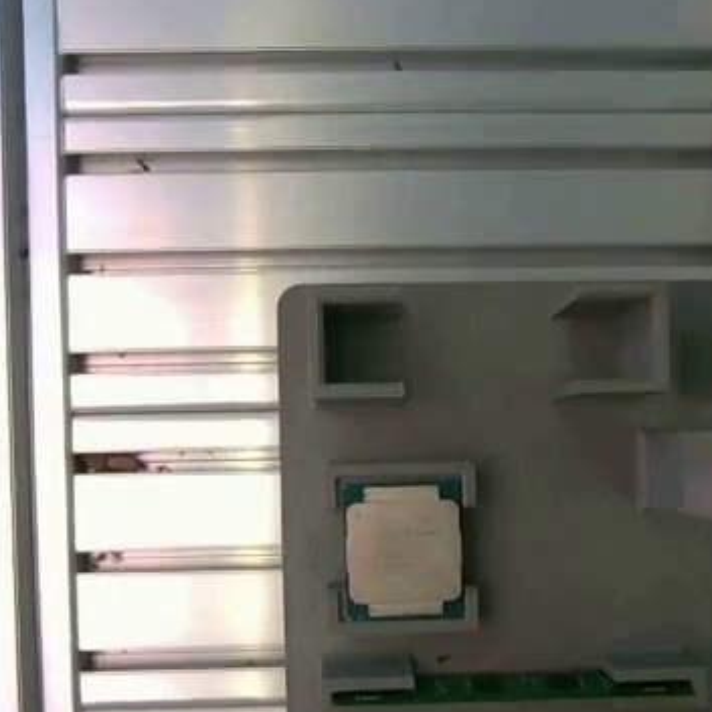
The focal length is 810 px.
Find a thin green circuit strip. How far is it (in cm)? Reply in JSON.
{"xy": [488, 686], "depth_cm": 31.3}
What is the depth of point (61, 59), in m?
0.317
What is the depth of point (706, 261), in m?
0.326
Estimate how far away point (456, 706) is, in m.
0.296
